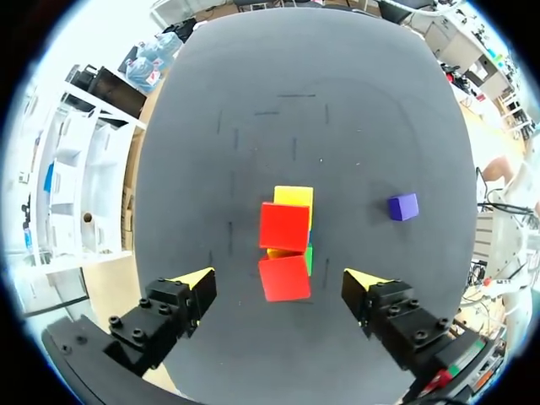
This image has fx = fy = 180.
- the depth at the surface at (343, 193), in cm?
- The surface at (343, 193) sits about 21.9 centimeters away.
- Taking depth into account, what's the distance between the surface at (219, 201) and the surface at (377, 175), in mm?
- Somewhere around 222 millimeters.
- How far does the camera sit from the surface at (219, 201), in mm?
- Around 239 millimeters.
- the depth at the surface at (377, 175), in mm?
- Close to 214 millimeters.
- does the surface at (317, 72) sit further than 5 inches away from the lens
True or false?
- true
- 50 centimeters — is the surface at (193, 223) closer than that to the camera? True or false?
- true
